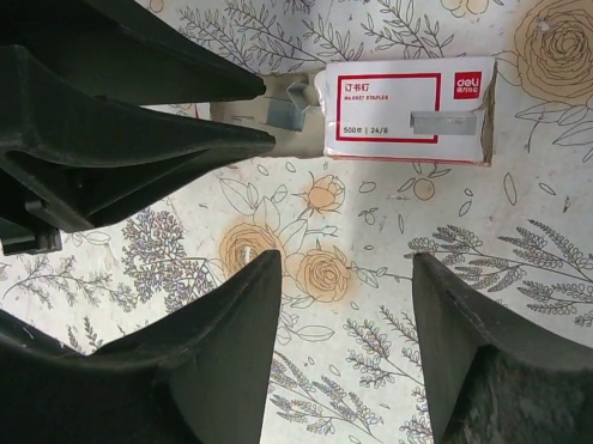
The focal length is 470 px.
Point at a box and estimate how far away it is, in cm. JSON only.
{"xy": [411, 110], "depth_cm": 18.3}
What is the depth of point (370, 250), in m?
0.213
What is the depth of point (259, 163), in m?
0.229
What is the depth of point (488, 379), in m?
0.068
